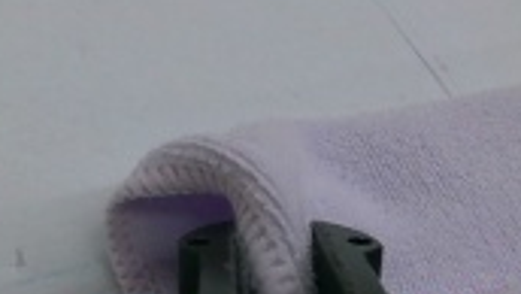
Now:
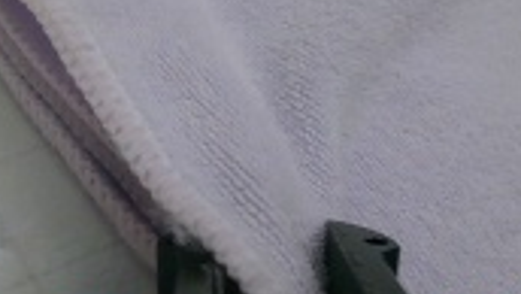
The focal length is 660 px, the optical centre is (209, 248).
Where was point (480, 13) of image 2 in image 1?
out of view
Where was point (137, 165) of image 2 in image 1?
moved
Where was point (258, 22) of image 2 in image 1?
out of view
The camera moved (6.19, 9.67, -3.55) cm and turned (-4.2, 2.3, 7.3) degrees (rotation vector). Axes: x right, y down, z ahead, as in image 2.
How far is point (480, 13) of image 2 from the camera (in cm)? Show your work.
Same point in image 1: out of view, so can't triangulate
Depth ≈ 16.9 cm
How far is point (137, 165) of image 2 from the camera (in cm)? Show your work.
Same point in image 1: it moved, so can't triangulate
Depth ≈ 8.9 cm
